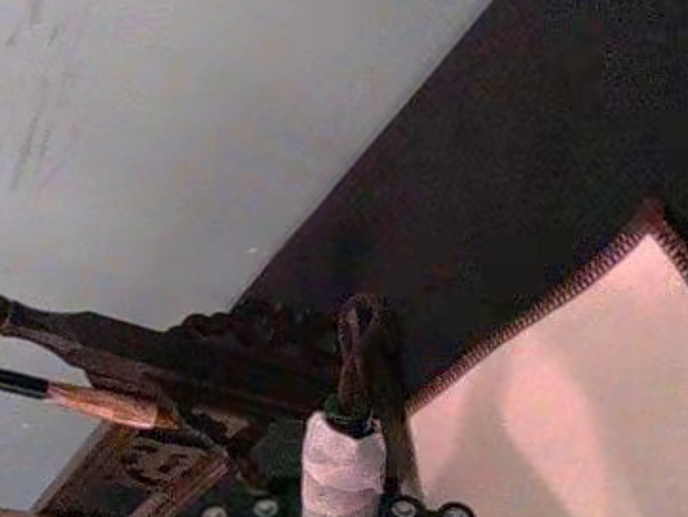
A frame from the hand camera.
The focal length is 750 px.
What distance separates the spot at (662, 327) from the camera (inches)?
Approximately 8.5 inches.
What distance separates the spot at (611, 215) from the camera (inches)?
Approximately 9.6 inches.
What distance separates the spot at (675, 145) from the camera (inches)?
Approximately 9.1 inches.
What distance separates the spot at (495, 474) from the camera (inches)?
Approximately 10.1 inches.
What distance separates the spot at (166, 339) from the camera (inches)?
Approximately 10.1 inches.
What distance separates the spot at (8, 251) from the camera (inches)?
Approximately 17.6 inches.
